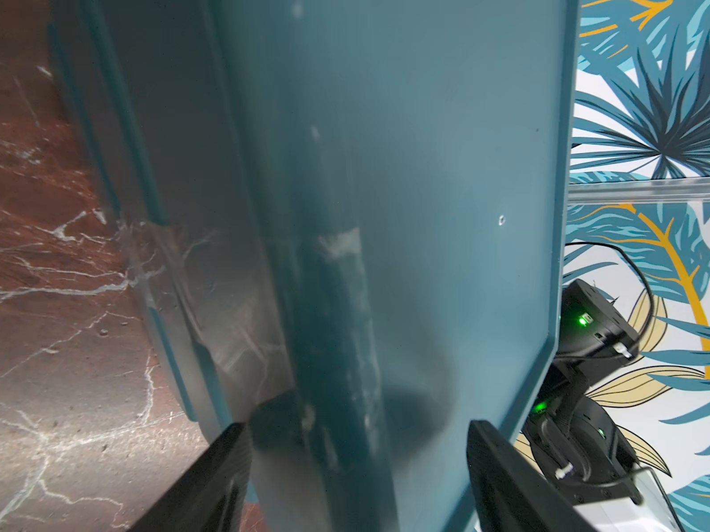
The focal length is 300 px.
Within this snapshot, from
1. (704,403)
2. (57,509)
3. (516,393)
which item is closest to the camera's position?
(516,393)

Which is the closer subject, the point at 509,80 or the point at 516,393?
the point at 509,80

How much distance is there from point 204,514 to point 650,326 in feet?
2.599

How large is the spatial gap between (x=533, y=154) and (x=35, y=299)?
11.26 inches

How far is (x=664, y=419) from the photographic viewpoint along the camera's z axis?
0.529 m

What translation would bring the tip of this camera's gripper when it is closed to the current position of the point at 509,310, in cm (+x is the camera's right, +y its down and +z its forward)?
(6.9, -3.1, 4.0)

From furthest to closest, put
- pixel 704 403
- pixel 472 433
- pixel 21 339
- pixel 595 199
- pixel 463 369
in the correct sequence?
1. pixel 595 199
2. pixel 704 403
3. pixel 21 339
4. pixel 463 369
5. pixel 472 433

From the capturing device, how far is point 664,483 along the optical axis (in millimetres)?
509

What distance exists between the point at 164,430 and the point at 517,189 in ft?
0.965

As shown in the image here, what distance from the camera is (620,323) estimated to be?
253 millimetres

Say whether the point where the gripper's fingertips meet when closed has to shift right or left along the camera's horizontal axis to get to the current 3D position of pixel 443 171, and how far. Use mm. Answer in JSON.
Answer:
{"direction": "right", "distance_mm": 23}

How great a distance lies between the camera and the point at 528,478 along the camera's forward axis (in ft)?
0.225

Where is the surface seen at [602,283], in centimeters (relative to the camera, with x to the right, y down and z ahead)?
(54.0, 3.5, 64.2)

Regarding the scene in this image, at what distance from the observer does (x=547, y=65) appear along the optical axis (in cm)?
12.6

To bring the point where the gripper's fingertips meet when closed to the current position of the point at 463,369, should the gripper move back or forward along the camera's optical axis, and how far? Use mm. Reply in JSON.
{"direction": "forward", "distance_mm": 17}

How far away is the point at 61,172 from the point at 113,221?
0.120 feet

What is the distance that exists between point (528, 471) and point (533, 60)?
131mm

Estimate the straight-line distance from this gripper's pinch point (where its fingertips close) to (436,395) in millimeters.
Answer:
29

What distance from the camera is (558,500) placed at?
0.206 feet

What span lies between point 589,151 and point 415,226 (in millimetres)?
718

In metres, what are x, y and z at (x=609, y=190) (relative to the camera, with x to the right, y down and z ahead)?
(0.573, -0.160, 0.663)

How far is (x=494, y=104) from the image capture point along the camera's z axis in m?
0.098

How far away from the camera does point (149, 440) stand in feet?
0.771

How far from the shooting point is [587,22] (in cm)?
37.7

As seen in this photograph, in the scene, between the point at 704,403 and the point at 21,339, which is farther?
the point at 704,403

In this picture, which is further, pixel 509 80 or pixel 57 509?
pixel 57 509

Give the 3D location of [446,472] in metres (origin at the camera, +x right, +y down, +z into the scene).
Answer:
(0.035, 0.073, 0.112)
